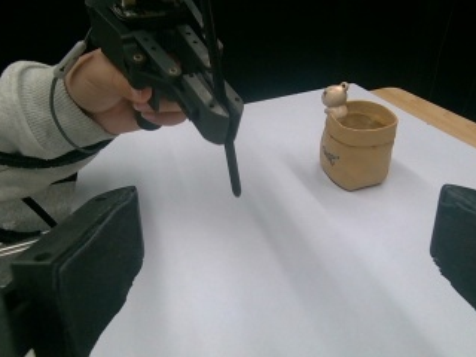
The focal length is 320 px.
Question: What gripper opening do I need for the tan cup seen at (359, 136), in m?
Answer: Around 0.074 m across.

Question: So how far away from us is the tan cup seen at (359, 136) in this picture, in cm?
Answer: 31.9 cm or so.

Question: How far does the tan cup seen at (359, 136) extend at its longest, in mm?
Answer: Looks like 104 mm.

